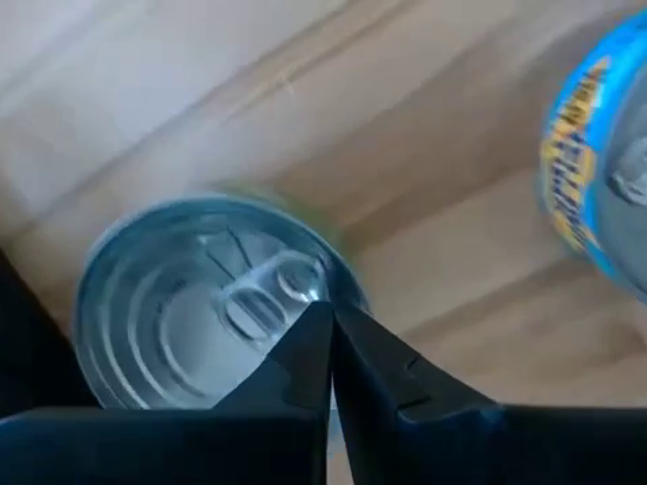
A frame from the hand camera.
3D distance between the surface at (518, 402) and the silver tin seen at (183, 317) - 12.5 centimeters
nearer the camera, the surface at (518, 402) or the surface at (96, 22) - The surface at (96, 22)
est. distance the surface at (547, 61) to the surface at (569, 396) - 11.6 centimeters
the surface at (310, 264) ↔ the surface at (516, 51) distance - 8.6 centimeters
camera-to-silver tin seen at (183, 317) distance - 14.8 centimeters
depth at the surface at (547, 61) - 13.0 centimeters
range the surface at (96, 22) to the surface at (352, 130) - 8.6 centimeters
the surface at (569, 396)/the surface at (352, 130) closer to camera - The surface at (352, 130)
